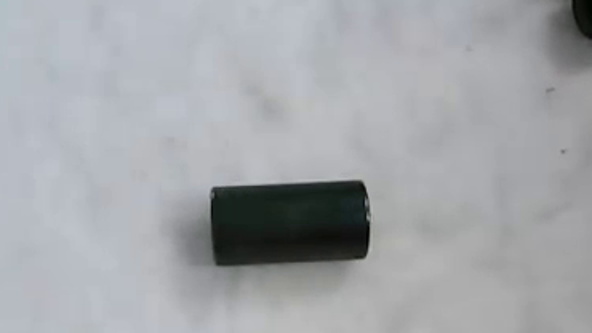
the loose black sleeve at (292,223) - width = 16 mm.
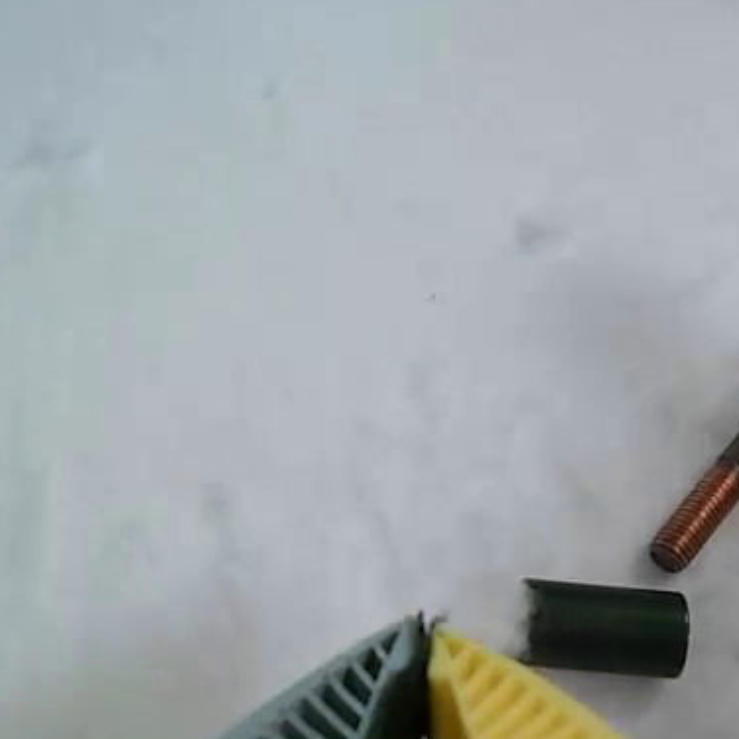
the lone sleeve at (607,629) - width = 17 mm.
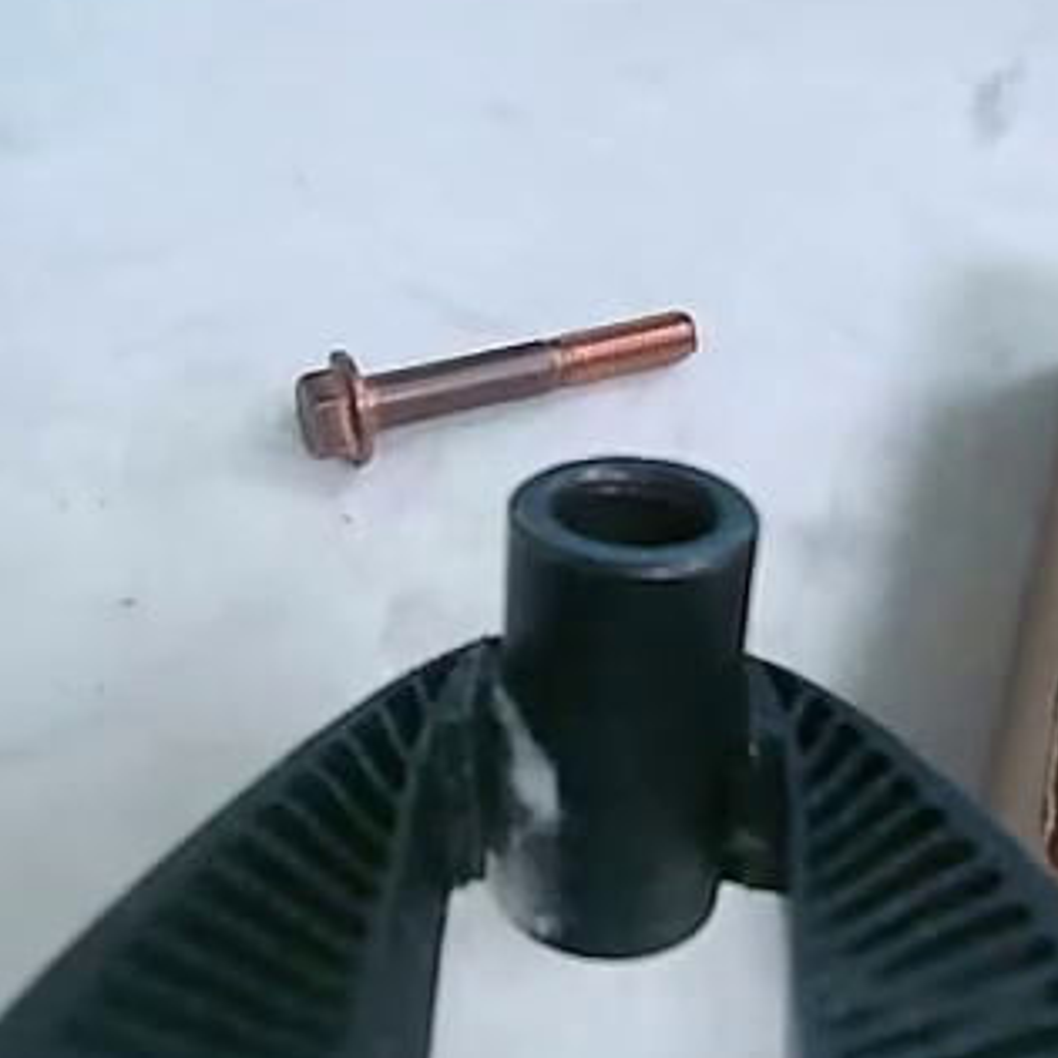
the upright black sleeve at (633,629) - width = 20 mm.
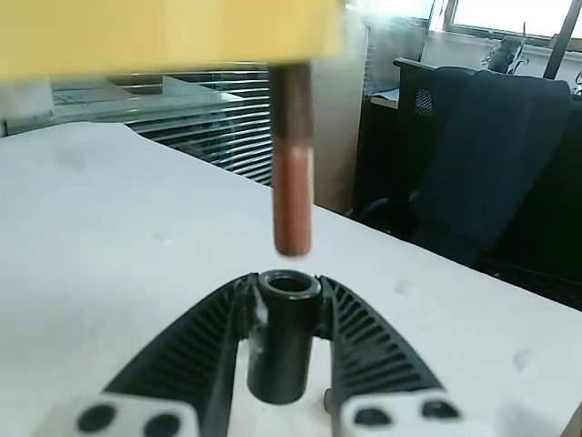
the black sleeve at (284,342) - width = 19 mm.
